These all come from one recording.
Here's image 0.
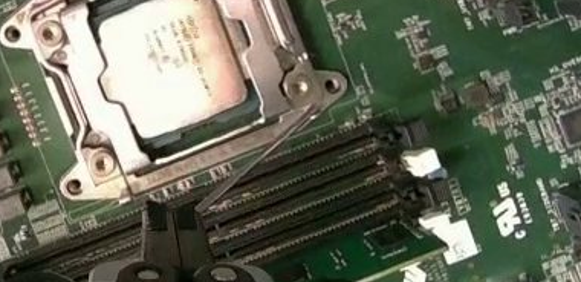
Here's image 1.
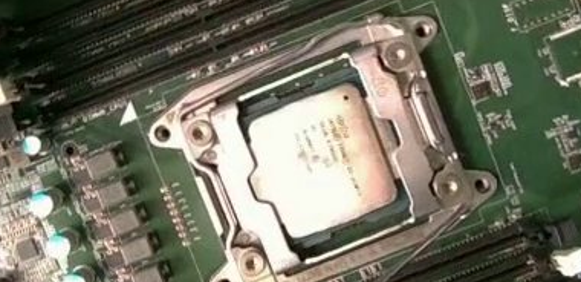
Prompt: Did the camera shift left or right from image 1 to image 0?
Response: right

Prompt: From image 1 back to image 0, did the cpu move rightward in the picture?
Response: no

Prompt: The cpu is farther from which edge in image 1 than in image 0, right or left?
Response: left

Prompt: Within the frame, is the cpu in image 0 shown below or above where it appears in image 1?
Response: above

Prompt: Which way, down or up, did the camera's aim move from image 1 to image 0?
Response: down

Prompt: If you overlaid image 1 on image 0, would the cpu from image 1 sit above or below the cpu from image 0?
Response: below

